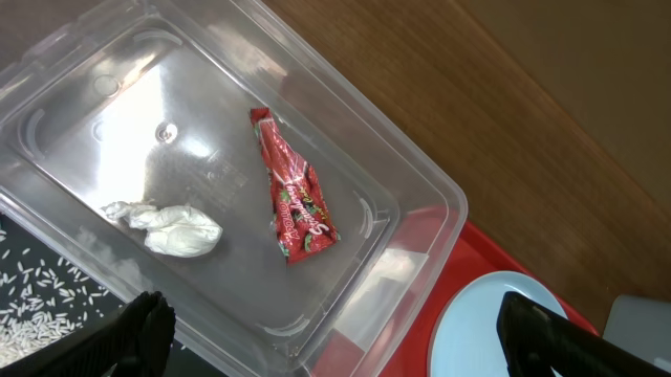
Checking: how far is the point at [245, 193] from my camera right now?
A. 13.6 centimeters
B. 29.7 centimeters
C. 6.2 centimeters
B
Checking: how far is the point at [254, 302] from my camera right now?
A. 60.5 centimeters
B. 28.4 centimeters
B
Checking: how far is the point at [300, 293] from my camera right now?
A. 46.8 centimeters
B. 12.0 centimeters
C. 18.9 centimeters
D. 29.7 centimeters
D
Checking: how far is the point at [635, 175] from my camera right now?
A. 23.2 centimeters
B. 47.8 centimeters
B
